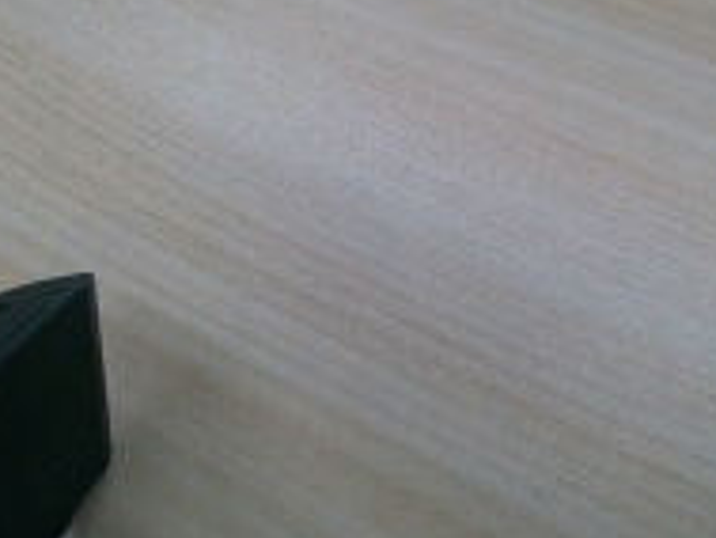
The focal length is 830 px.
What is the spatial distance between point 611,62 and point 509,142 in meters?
0.022

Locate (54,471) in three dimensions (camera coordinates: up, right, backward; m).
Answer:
(-0.018, -0.027, -0.077)

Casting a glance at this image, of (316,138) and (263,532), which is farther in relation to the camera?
(316,138)

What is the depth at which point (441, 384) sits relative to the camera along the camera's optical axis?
4.06 inches

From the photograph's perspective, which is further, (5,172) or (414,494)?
(5,172)

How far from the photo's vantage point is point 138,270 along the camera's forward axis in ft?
0.369

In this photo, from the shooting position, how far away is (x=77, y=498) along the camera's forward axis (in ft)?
0.275

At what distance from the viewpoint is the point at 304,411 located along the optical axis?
10.3cm

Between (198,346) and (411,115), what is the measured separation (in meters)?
0.044

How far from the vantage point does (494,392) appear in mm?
102

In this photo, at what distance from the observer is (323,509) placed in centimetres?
9.8

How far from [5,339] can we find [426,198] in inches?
2.35

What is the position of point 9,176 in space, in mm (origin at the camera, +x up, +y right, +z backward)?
(13, -49, -119)

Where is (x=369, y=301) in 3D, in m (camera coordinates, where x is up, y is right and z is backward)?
(-0.004, 0.002, -0.108)

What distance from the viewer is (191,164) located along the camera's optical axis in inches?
4.66

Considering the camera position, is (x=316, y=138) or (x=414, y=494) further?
(x=316, y=138)

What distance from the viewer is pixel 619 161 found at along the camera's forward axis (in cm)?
11.4

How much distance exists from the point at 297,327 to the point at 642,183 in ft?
0.170

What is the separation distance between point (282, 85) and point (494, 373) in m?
0.053

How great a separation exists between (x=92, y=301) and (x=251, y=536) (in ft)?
0.112

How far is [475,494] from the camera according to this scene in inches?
3.83
